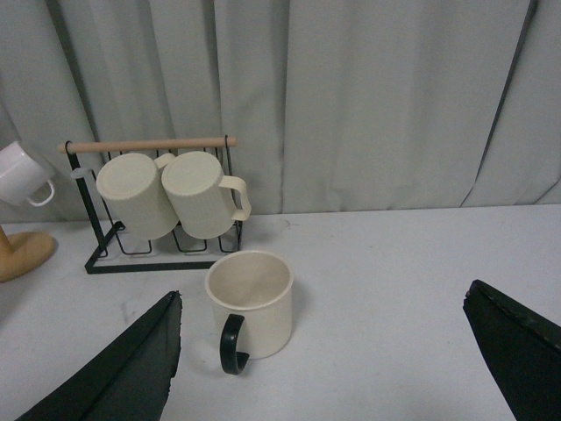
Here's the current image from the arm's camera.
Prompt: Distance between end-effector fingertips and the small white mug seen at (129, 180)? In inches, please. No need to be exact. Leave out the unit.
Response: 15

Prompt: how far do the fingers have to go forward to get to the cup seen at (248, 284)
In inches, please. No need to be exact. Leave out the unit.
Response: 10

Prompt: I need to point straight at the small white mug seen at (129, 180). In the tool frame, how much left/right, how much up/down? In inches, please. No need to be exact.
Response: left: 8 and down: 4

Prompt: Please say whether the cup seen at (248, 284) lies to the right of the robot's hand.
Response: no

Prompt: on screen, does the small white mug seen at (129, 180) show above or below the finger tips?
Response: above

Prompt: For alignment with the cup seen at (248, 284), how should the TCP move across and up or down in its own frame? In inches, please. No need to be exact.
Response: left: 2 and down: 9

